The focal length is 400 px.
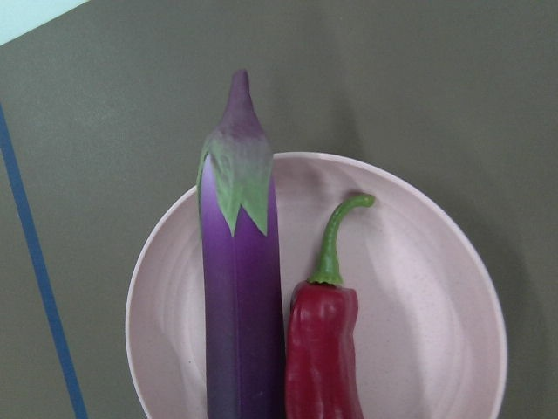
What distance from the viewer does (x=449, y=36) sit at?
226 mm

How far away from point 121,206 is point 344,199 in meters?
0.15

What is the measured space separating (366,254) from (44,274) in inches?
8.86

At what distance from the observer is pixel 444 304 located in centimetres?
22.0

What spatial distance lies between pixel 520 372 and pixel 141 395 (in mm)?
218

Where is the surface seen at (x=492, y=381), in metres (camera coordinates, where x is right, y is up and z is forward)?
(0.106, -0.084, 0.200)

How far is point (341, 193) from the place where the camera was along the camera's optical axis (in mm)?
231

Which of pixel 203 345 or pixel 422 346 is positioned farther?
pixel 203 345

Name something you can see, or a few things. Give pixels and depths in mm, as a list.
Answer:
- red chili pepper (323, 358): 200 mm
- purple eggplant (234, 305): 192 mm
- pink plate (419, 305): 225 mm

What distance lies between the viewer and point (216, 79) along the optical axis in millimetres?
257

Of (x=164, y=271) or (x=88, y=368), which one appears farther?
(x=88, y=368)

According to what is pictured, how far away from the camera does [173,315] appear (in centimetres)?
25.8

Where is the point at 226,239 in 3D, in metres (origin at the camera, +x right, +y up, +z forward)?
(-0.025, -0.013, 0.190)

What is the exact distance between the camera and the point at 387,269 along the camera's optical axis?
0.23 m

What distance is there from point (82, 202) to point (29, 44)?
0.12m

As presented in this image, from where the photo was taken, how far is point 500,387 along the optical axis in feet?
0.64

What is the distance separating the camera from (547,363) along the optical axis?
0.720 ft
